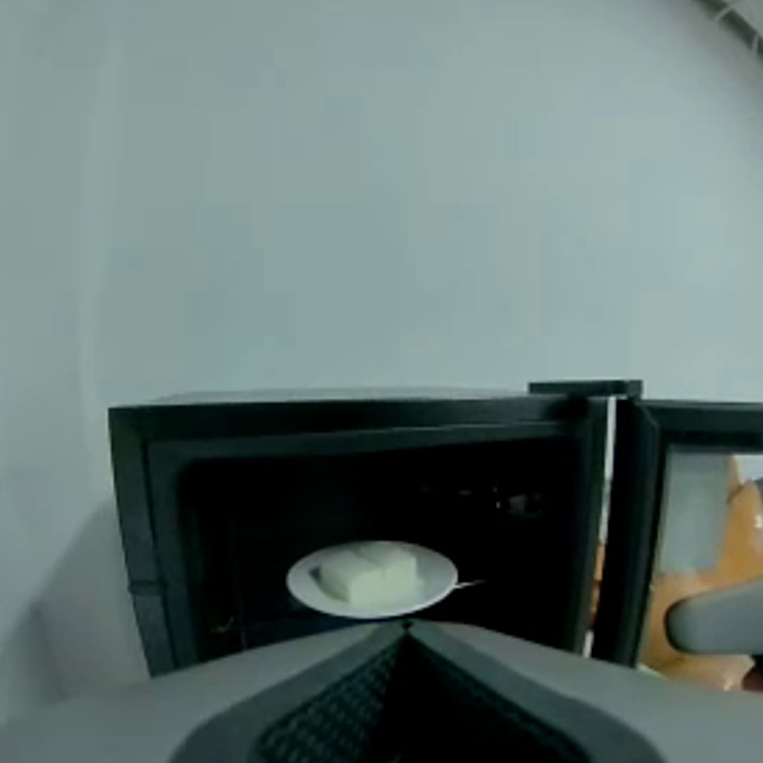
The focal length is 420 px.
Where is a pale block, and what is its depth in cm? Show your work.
Location: (381, 575)
Edge pixels: (317, 577), (417, 577)
Size in the image = 417 - 317 = 100 px
Actual size ≈ 8.7 cm
Distance from the camera = focal length × actual size / size in the image = 420 × 8.7 / 100 = 36.5 cm
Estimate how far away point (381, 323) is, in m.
0.743
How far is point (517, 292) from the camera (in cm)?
83.7
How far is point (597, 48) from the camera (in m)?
0.886
